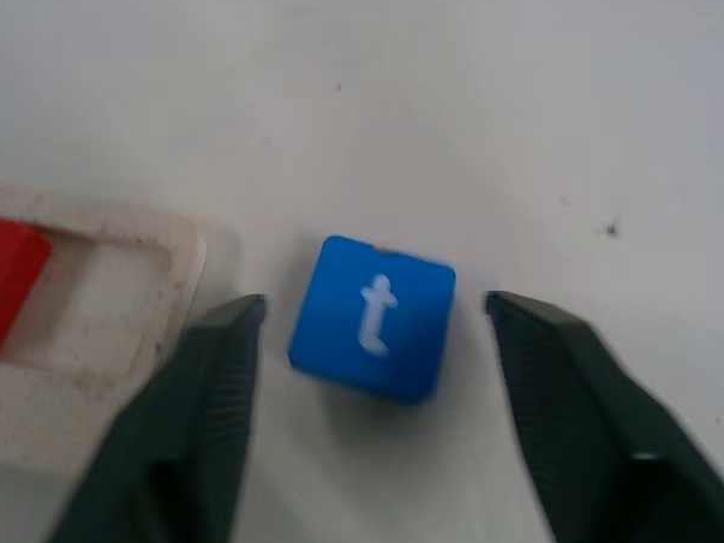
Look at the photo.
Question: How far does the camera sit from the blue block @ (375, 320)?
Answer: 10.0 cm

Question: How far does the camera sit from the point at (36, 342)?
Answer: 10.3 cm

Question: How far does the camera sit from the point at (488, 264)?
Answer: 11.9 cm

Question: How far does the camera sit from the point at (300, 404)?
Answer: 10.5 cm

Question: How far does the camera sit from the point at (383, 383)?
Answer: 9.5 cm

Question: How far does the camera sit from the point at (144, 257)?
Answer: 11.1 cm

